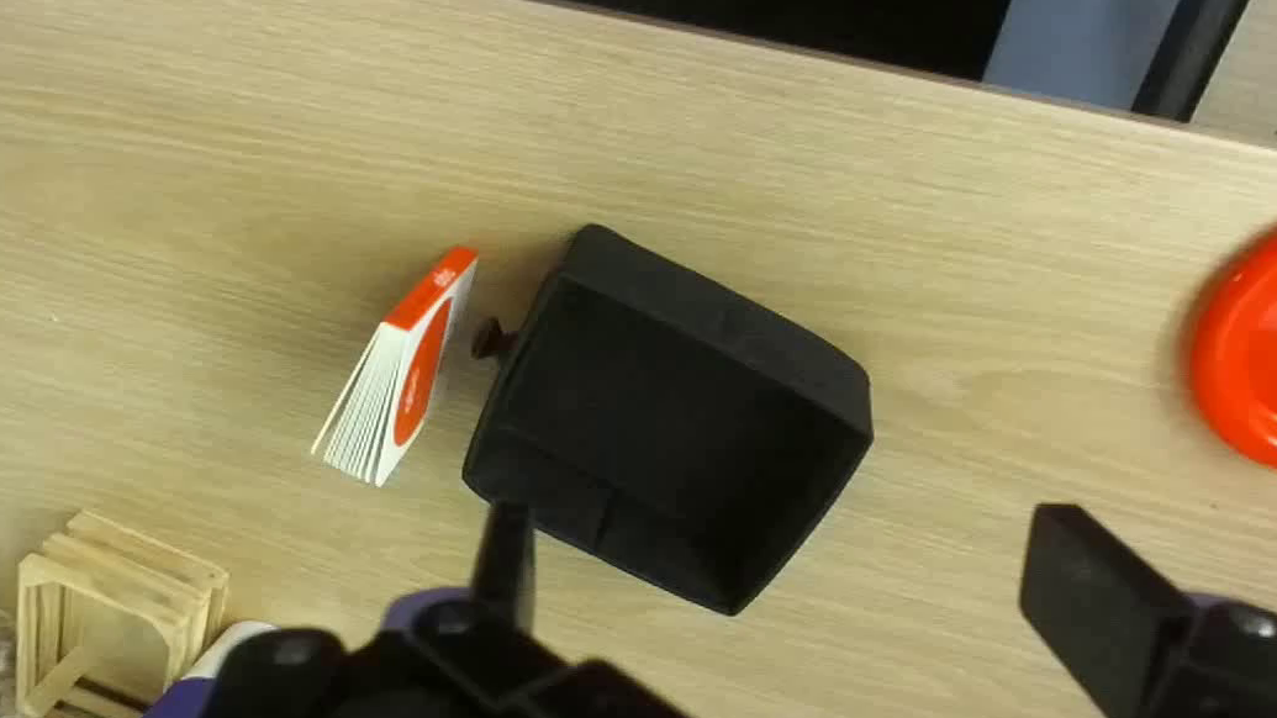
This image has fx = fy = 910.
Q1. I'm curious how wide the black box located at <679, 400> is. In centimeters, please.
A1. The real-world width of the black box located at <679, 400> is close to 19.3 cm.

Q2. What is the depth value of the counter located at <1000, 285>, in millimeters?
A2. The distance from the camera to the counter located at <1000, 285> is 432 mm.

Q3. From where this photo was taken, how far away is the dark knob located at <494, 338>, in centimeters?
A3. Seen from the camera, the dark knob located at <494, 338> lies at a depth of 45.2 cm.

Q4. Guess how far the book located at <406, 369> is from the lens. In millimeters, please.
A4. Along the camera's viewing axis, the book located at <406, 369> is 424 mm out.

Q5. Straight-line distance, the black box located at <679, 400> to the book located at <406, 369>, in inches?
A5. The black box located at <679, 400> and the book located at <406, 369> sit about 5.7 in from each other.

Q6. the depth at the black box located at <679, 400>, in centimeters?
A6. The black box located at <679, 400> has a depth from the camera of 48.5 cm.

